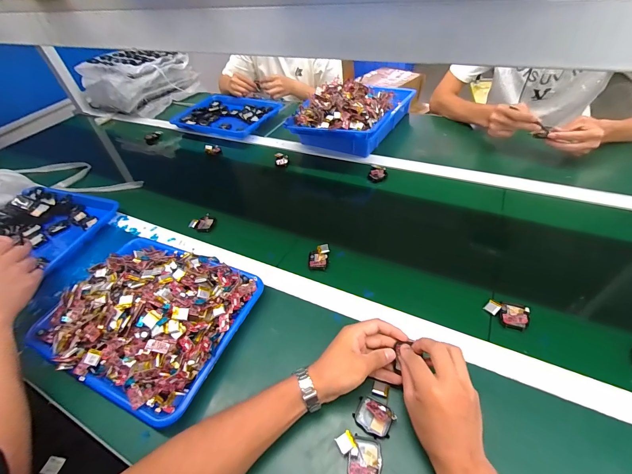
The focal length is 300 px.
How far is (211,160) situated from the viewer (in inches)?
52.75

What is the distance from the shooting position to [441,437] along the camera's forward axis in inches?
12.05

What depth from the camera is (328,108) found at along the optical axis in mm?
748

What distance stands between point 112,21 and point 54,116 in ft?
5.990

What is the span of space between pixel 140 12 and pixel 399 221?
27.90 inches

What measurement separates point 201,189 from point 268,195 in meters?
0.326

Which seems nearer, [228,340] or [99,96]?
[228,340]

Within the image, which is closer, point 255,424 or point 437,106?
point 255,424

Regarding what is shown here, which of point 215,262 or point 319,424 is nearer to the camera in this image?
point 319,424

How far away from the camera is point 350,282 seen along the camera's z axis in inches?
22.33

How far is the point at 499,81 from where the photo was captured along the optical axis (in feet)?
2.969

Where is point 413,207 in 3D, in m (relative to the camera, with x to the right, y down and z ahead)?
(0.269, -0.083, 0.832)

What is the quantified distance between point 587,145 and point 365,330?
0.662 meters

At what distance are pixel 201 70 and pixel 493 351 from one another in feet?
4.506

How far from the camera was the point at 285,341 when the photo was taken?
0.484 metres

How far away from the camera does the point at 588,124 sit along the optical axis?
0.663 metres

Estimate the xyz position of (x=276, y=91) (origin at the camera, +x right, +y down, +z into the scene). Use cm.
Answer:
(-13.3, -49.4, 102.1)

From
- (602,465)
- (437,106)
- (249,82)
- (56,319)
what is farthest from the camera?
(249,82)

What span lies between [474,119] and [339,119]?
1.258ft

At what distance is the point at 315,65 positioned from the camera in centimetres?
105.7

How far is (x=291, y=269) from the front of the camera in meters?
0.573

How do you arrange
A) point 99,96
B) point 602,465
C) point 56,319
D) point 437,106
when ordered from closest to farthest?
point 602,465 < point 56,319 < point 437,106 < point 99,96

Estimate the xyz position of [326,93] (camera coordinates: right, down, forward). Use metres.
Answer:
(0.029, -0.401, 0.837)
